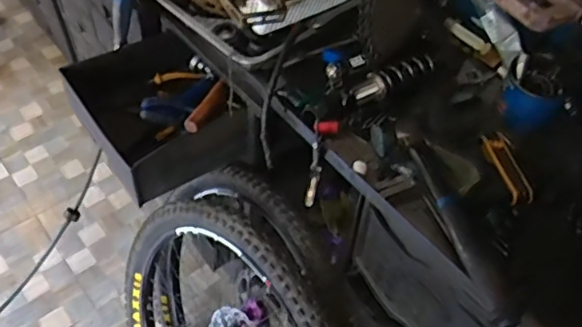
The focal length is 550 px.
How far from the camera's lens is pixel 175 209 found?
45.01 inches

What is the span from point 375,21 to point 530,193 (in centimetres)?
35.9

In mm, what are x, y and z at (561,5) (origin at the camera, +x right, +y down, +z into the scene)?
(290, -169, 577)

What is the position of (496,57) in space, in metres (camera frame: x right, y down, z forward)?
(0.368, -0.189, 0.970)

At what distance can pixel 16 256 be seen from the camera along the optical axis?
66.12 inches

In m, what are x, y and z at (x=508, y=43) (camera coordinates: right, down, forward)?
(0.377, -0.207, 0.936)

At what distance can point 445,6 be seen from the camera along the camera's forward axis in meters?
1.056

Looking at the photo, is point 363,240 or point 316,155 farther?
point 363,240

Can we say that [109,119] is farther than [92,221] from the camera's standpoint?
No

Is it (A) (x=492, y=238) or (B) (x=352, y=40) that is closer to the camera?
(A) (x=492, y=238)

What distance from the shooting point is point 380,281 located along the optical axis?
946mm

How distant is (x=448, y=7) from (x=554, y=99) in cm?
30.1

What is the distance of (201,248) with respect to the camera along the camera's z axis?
1460 mm

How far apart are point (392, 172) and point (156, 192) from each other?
0.479 m

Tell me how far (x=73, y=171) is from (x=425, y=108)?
53.53 inches

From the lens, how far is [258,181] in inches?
42.25

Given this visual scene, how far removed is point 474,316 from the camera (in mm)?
734

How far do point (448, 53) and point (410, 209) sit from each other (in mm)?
357

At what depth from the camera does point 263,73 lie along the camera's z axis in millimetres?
924

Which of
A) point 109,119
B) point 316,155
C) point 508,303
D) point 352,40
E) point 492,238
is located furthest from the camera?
point 109,119

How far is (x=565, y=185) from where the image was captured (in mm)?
854

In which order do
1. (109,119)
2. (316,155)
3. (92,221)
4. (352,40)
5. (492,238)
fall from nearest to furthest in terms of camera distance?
(492,238) < (316,155) < (352,40) < (109,119) < (92,221)

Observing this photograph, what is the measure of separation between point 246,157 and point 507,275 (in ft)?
2.000
